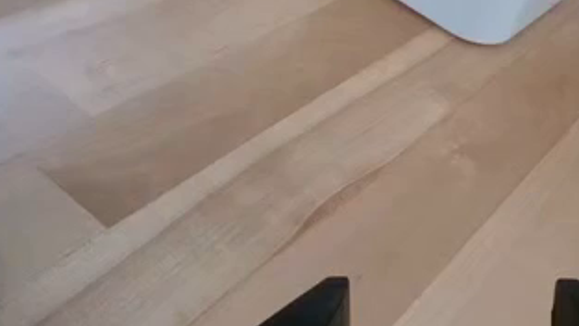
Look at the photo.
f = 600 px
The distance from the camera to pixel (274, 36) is 30 cm.
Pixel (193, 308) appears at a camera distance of 19 cm.
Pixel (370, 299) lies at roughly 20 cm from the camera.
